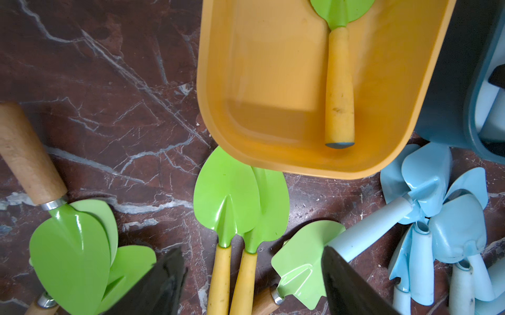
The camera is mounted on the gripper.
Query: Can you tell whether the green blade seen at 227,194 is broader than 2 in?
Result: Yes.
